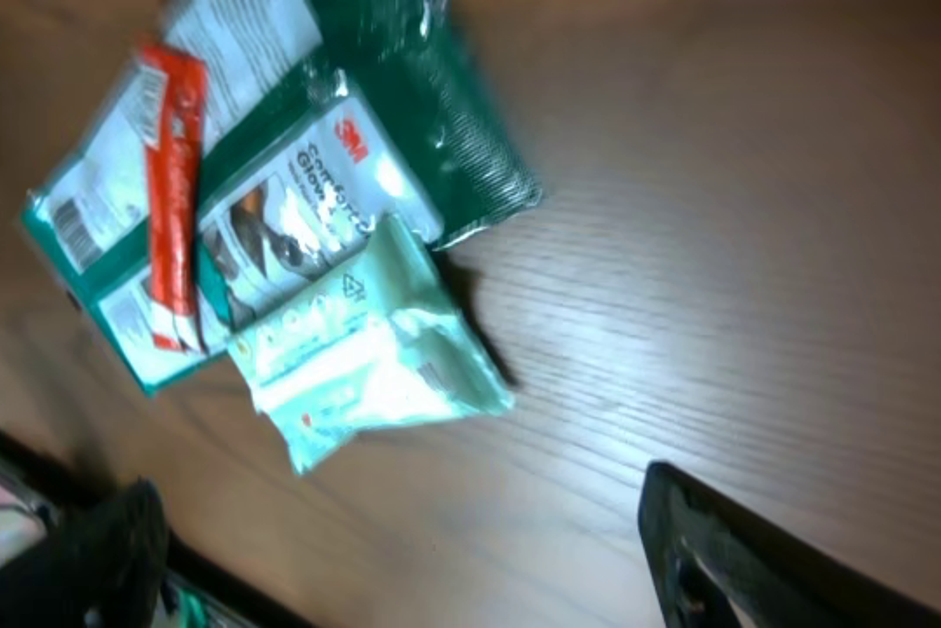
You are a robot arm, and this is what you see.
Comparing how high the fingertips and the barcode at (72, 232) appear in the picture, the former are lower.
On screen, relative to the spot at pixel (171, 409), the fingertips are lower.
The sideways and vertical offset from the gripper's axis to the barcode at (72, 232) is 18.7 cm to the left and 2.3 cm down.
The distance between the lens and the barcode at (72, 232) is 32.7 cm.
